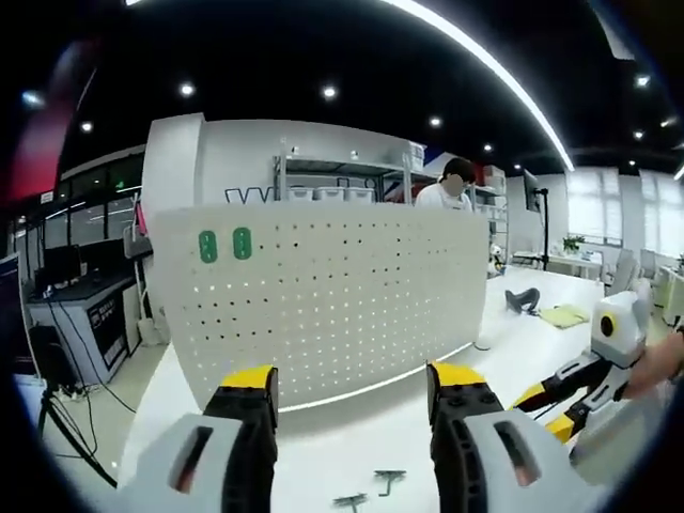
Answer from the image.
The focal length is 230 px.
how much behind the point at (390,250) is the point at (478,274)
That's about 12.7 centimetres.

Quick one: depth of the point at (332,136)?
Around 279.5 centimetres.

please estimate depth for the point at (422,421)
It's 31.3 centimetres away.

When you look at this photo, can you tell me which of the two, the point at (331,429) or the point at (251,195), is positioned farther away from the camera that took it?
The point at (251,195), by depth.

